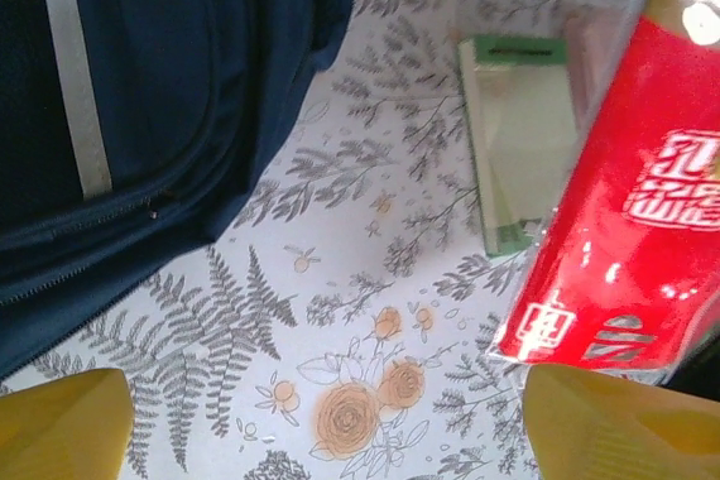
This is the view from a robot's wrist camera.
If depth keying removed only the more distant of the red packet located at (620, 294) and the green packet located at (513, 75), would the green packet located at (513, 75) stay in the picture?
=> No.
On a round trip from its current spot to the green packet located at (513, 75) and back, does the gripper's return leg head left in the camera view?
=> Yes.
